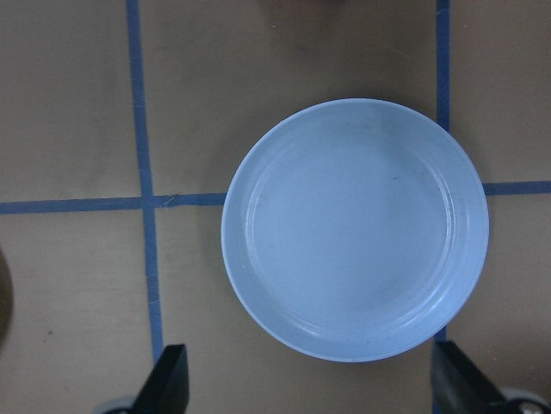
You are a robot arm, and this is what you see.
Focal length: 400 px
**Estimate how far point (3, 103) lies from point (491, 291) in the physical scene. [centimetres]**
About 42.8 centimetres, straight-line.

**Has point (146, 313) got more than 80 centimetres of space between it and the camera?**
Nope.

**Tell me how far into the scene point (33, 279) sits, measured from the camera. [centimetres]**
Roughly 34.1 centimetres from the viewpoint.

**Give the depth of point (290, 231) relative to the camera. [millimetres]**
That's 323 millimetres.

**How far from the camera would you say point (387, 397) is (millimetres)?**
Estimated at 342 millimetres.

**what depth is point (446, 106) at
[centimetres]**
That's 31.3 centimetres.

